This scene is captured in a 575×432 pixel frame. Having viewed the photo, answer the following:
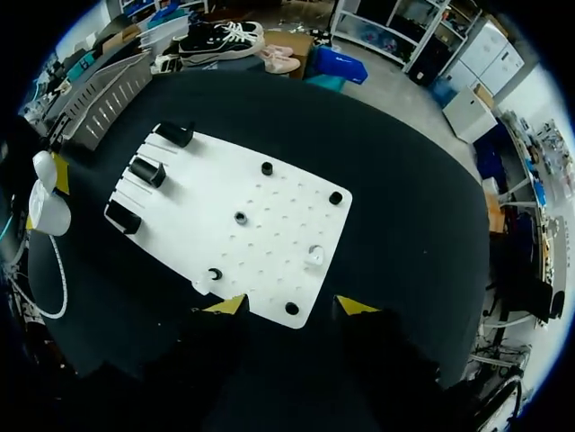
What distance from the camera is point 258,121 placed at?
0.228m

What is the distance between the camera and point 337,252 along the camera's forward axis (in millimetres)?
198

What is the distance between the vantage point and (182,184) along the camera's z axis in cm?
18.9

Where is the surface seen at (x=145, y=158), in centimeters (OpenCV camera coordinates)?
(-20.1, -9.3, 19.3)

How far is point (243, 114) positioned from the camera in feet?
0.753

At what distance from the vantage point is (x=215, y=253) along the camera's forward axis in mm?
177

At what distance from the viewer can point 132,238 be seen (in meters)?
0.168

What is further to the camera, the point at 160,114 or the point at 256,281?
the point at 160,114

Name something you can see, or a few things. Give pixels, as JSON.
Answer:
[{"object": "white earbud", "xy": [314, 256]}]

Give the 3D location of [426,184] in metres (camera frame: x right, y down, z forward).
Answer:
(0.213, -0.065, 0.240)

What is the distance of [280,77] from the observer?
261 mm

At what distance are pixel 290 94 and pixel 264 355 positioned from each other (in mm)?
357

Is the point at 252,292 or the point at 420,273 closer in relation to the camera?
the point at 252,292

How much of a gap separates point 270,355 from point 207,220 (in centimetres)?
15.6

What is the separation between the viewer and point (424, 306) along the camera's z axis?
0.195 meters

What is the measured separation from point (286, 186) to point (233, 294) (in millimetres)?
125

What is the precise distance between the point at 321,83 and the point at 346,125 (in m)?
0.930

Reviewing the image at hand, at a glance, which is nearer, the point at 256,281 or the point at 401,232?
the point at 256,281
